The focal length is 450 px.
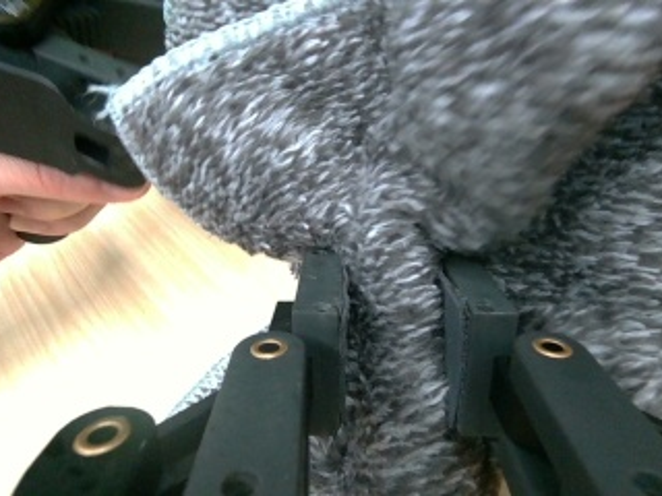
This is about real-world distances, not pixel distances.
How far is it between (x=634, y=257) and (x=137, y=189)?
137mm

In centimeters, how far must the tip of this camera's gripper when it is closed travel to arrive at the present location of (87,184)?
9.6

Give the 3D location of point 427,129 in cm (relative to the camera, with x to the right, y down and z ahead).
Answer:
(1.8, -2.2, 8.1)

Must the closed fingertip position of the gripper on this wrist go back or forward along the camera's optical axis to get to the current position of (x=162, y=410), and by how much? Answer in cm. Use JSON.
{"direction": "forward", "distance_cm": 8.3}

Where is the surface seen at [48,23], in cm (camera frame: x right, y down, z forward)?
(-7.8, -6.2, 12.7)

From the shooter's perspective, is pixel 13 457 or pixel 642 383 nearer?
pixel 642 383

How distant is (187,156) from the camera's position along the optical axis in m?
0.091

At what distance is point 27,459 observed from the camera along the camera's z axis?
205 mm

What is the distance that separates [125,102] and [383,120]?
5.1 centimetres

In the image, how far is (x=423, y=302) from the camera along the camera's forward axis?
86 millimetres

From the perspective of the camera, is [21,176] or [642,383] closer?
[642,383]

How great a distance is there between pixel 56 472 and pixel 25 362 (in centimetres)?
21.8

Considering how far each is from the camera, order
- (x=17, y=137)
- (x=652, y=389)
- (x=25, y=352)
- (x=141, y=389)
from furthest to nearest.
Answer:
(x=25, y=352) → (x=141, y=389) → (x=17, y=137) → (x=652, y=389)

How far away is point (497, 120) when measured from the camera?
7.3 cm

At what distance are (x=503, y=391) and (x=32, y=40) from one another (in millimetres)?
141

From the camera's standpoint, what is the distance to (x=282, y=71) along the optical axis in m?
0.087

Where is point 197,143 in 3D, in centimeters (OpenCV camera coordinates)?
(-2.6, -2.1, 9.0)

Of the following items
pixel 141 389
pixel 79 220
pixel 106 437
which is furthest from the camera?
pixel 141 389

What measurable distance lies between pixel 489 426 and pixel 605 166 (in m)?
0.055

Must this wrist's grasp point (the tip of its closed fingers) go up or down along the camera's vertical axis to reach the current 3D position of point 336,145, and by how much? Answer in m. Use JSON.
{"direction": "up", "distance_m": 0.027}

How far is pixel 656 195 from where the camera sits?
0.083 meters

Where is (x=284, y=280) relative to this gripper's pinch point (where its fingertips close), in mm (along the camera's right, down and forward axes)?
(-34, 8, 95)

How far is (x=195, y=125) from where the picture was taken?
0.089m

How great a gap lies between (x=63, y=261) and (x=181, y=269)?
80 millimetres

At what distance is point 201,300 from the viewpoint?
0.216 m

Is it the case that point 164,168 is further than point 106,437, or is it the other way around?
point 164,168

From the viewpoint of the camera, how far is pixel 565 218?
0.297 feet
